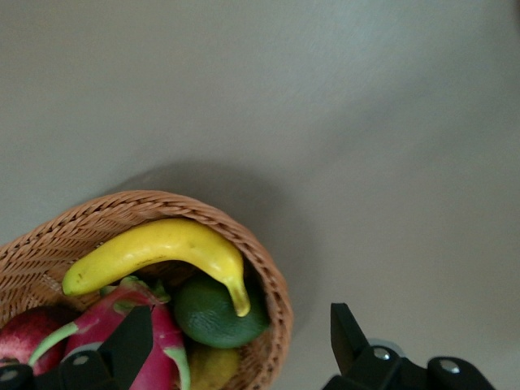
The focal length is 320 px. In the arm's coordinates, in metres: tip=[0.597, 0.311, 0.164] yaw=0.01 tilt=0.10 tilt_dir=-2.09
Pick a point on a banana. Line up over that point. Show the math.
Banana: pixel (172, 239)
Where the gripper would land: (254, 242)
Offset right in the picture ≈ -0.072 m
Offset up in the picture ≈ 0.001 m
Picture right, in the arm's axes = (cos(yaw), sin(yaw)) = (cos(0.01), sin(0.01)) = (1.000, 0.010)
Picture up, in the arm's axes = (-sin(yaw), cos(yaw)) = (-0.010, 1.000)
Move = offset right * picture right + offset up * picture up = -0.072 * (1.000, 0.010) + 0.001 * (-0.010, 1.000) = (-0.072, 0.000) m
New position = tip + move = (0.597, 0.311) + (-0.072, 0.000) = (0.525, 0.311) m
Length of the move = sqrt((-0.072)^2 + 0.000^2) = 0.072 m
Lined up before moving (within 0.02 m)? 0.072 >= 0.02, so no
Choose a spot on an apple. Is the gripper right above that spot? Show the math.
Apple: pixel (28, 328)
Where the gripper would land: (254, 242)
Offset right in the picture ≈ -0.210 m
Offset up in the picture ≈ -0.082 m
Picture right, in the arm's axes = (cos(yaw), sin(yaw)) = (cos(0.01), sin(0.01)) = (1.000, 0.010)
Picture up, in the arm's axes = (-sin(yaw), cos(yaw)) = (-0.010, 1.000)
Move = offset right * picture right + offset up * picture up = -0.210 * (1.000, 0.010) + (-0.082) * (-0.010, 1.000) = (-0.209, -0.084) m
New position = tip + move = (0.597, 0.311) + (-0.209, -0.084) = (0.388, 0.227) m
Length of the move = sqrt((-0.209)^2 + (-0.084)^2) = 0.225 m
Lined up (within 0.02 m)? 0.225 >= 0.02, so no
